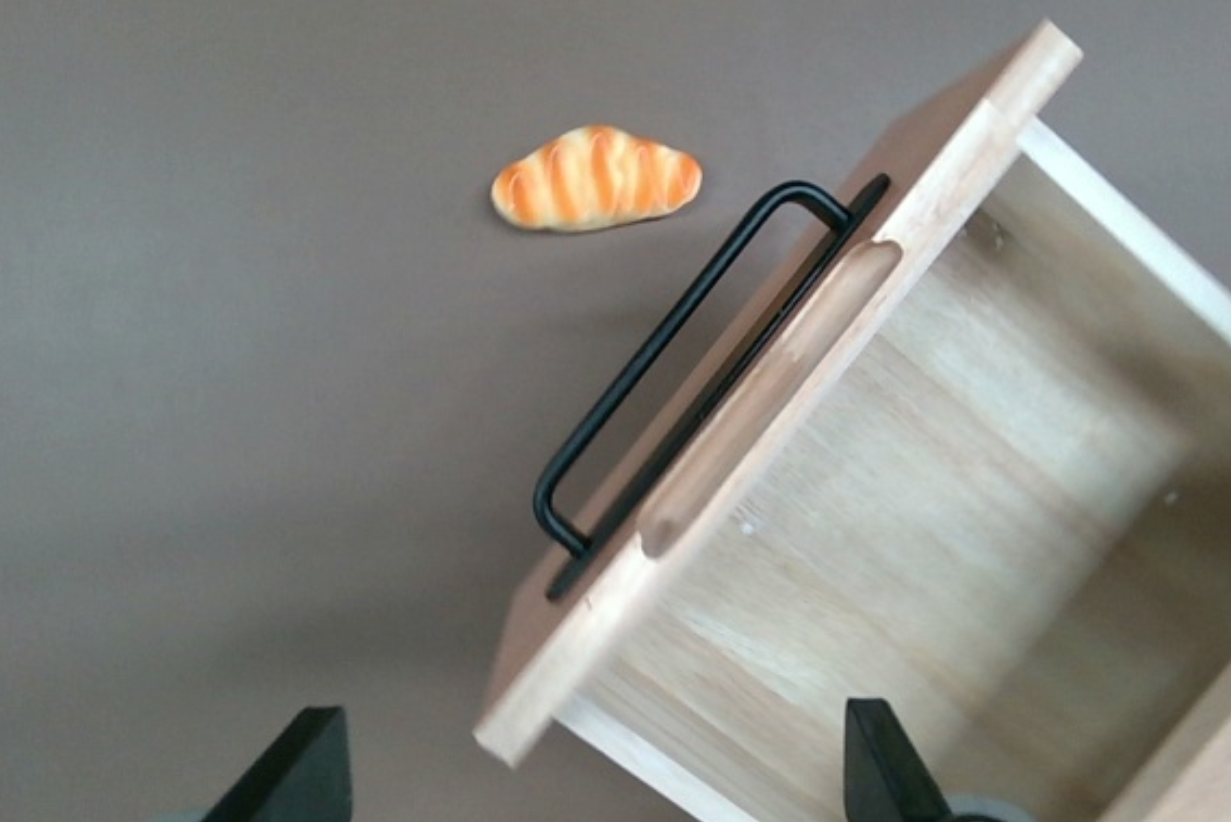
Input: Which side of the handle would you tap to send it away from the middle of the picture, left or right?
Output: left
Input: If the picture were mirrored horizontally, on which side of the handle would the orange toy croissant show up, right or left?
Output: right
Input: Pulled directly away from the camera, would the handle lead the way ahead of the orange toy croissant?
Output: no
